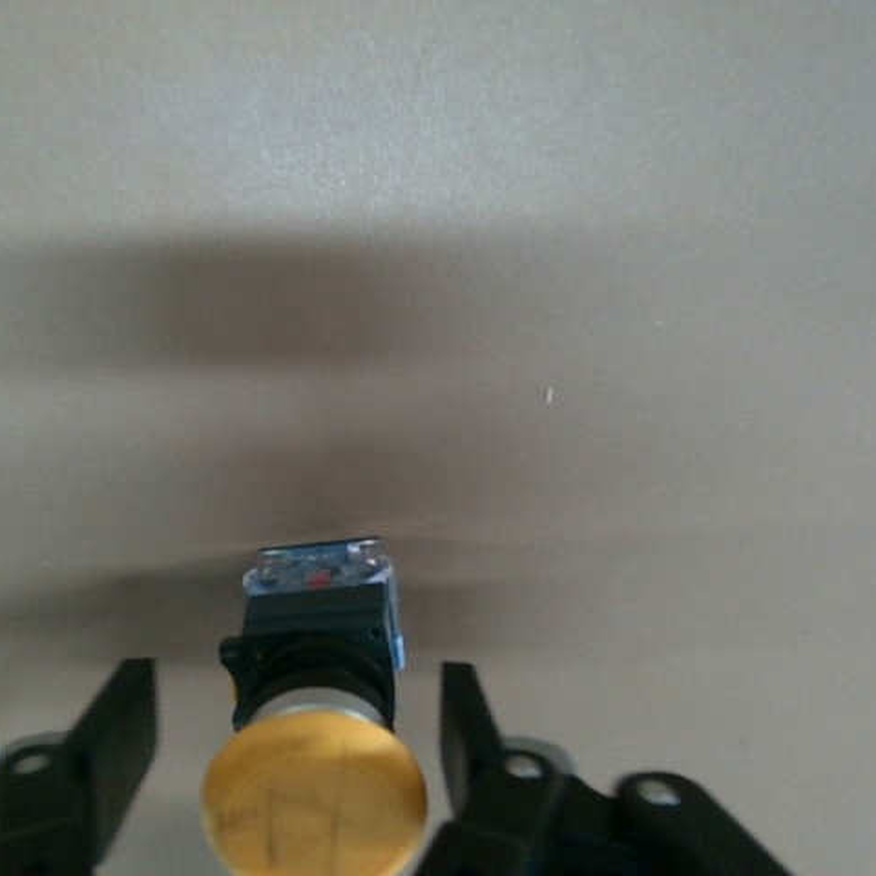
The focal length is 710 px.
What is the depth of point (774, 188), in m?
0.163
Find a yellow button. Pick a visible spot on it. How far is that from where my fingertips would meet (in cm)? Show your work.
Where the fingertips would meet: pixel (303, 697), depth ≈ 16.4 cm
Yellow button: pixel (316, 794), depth ≈ 11.5 cm
Forward = object depth - fingertip depth = 11.5 - 16.4 = -4.9 cm
Right of the fingertips ≈ 0.5 cm
Down from the fingertips ≈ -0.2 cm
Total distance = √(forward² + right² + down²) = √((-4.9)² + 0.5² + (-0.2)²) = 4.9 cm
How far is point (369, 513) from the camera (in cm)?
18.3
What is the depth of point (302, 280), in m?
0.166
